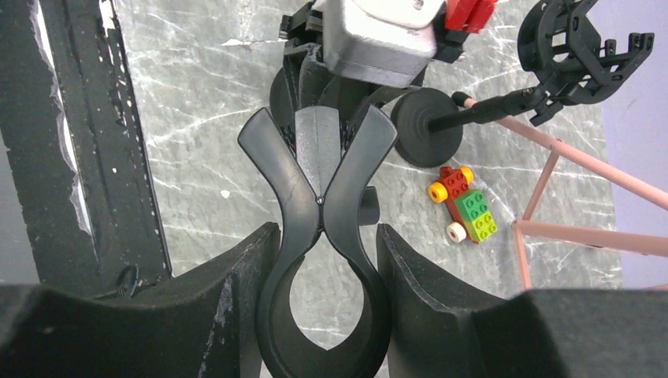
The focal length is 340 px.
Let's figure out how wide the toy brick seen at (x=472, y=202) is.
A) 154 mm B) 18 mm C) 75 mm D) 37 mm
D
